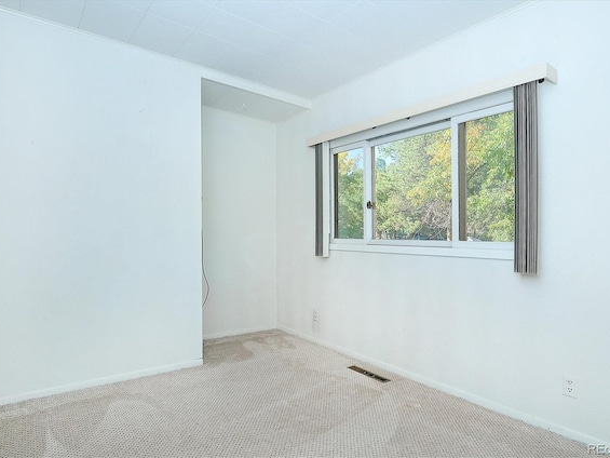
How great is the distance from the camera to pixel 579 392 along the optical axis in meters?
1.92

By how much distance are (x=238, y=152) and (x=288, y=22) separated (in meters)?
1.81

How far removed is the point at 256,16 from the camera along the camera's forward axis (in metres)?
2.37

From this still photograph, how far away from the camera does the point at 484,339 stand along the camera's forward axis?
2332 mm

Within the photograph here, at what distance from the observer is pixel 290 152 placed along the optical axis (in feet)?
13.4

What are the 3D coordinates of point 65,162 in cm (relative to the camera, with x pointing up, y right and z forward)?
(44, -159, 256)

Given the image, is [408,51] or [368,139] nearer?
[408,51]

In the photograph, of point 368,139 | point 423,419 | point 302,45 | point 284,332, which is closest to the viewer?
point 423,419

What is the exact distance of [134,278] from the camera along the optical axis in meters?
2.81

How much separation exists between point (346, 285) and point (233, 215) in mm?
1441

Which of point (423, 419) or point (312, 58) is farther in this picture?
point (312, 58)

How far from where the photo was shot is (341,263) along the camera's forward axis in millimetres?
3412

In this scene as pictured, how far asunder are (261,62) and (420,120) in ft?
4.29

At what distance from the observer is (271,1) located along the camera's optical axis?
7.27ft

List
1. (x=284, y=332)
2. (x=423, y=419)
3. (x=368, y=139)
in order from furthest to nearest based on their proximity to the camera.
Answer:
(x=284, y=332)
(x=368, y=139)
(x=423, y=419)

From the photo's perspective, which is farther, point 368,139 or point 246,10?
point 368,139

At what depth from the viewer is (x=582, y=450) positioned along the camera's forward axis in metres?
1.84

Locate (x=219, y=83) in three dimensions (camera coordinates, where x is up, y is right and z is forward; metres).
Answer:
(1.23, -0.72, 3.24)

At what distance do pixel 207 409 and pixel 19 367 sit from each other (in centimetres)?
121

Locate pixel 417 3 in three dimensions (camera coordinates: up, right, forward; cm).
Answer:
(130, 65, 220)

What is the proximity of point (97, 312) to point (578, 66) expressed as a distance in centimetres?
324

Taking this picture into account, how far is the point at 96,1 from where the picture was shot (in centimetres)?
226

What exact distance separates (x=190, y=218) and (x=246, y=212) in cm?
109
